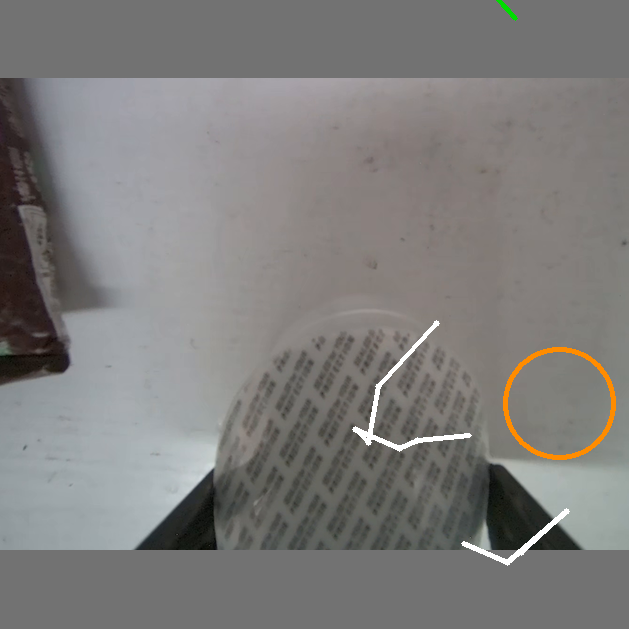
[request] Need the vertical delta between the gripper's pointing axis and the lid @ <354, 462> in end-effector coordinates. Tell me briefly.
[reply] About 2.4 centimeters up.
